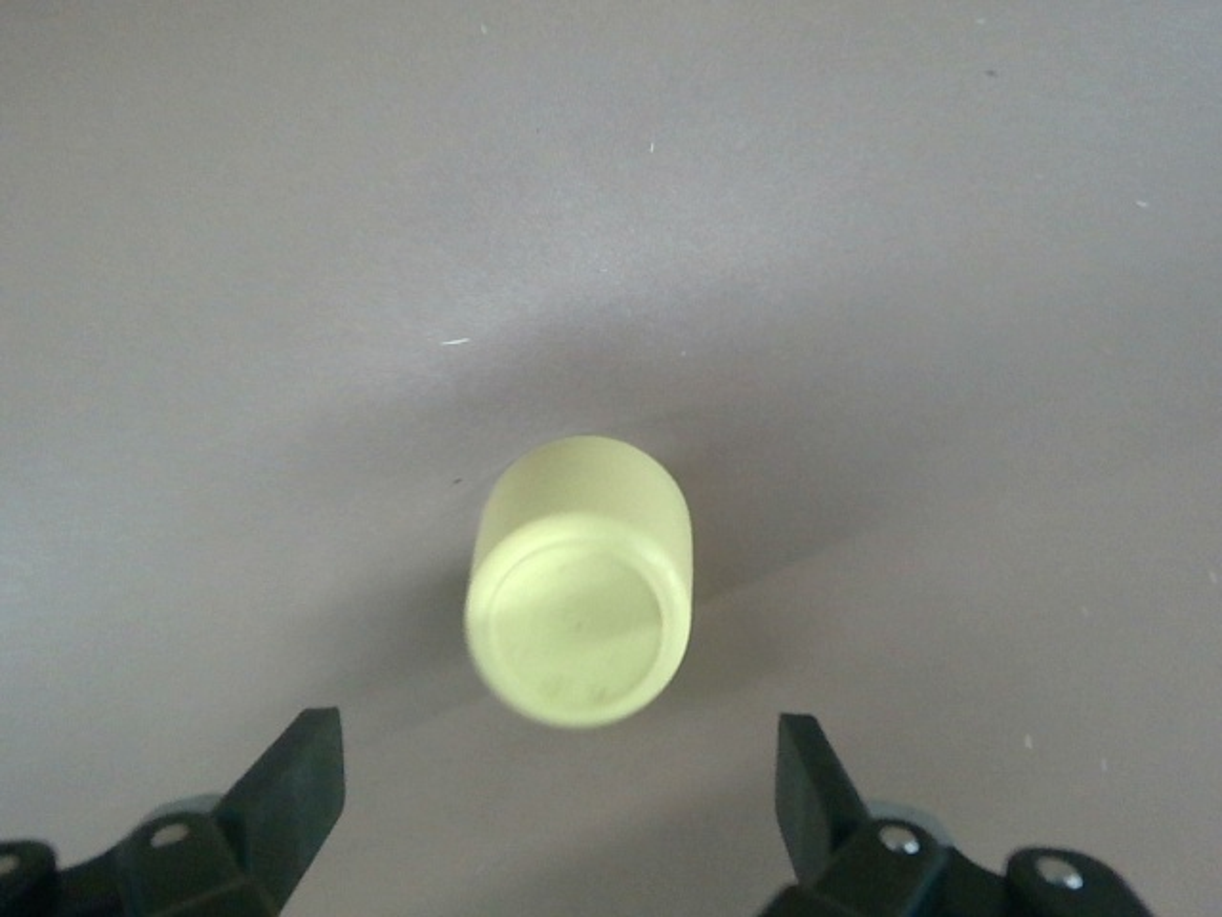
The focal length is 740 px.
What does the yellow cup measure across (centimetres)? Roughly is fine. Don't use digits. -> five centimetres
